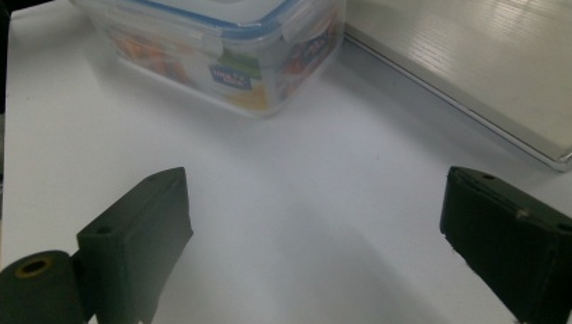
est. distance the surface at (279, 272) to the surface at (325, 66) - 6.1in
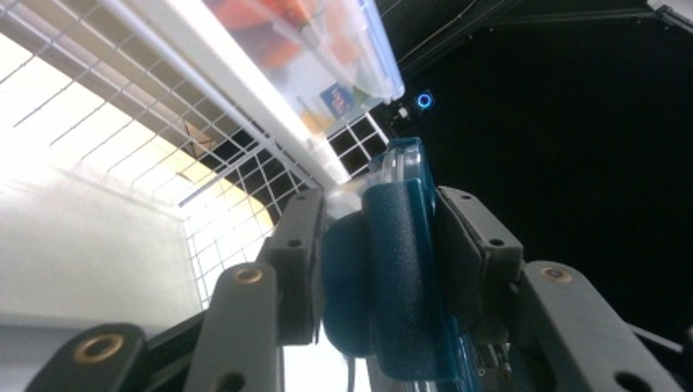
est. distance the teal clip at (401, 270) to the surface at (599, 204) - 60.8in
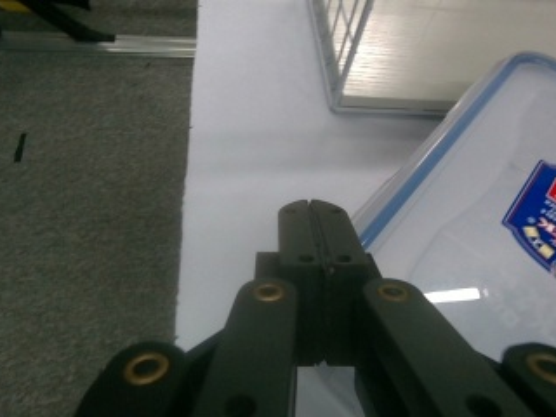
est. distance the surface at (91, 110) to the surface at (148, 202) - 15.0in
